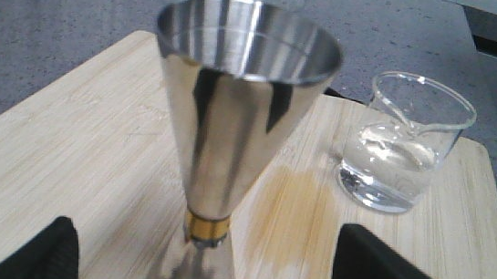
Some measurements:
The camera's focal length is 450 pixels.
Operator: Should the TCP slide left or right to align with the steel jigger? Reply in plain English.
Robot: Right, judging by the image.
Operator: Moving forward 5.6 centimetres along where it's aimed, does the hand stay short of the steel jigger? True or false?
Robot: False
